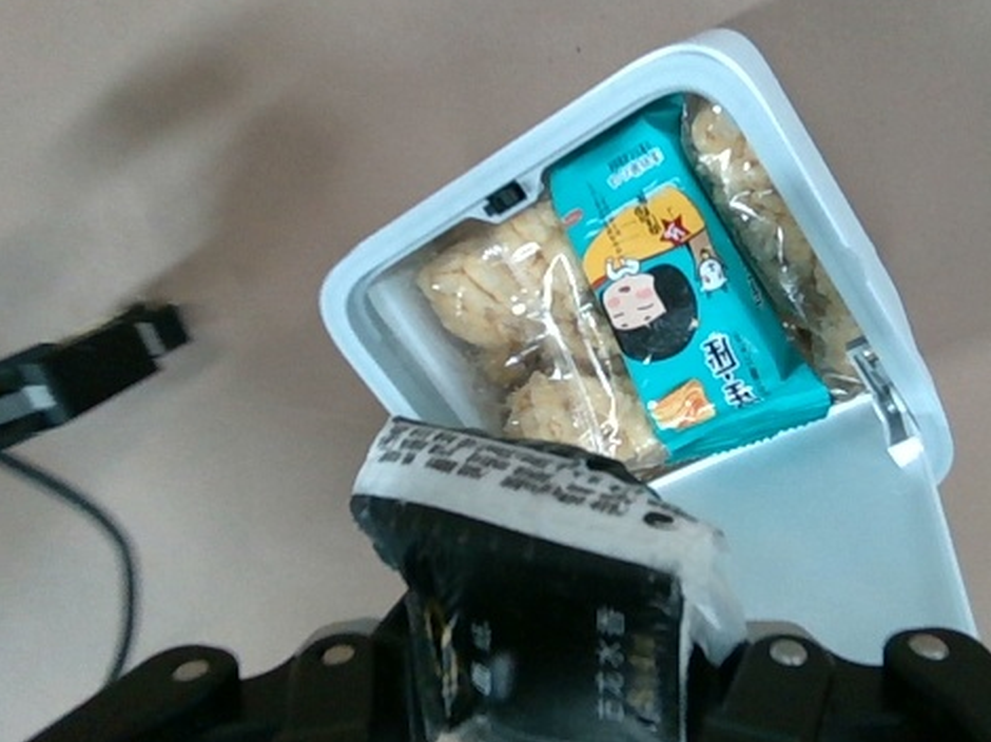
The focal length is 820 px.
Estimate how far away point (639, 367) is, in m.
0.26
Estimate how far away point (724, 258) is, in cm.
24.5
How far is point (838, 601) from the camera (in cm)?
21.3
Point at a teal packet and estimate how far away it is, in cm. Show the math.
Location: (722, 380)
Edges: (609, 323), (742, 258)
Apparent span = √((742 − 609)² + (323 − 258)²) = 148 px
Actual span ≈ 4.5 cm
Distance = focal length × actual span / apparent span = 820 × 4.5 / 148 = 24.9 cm
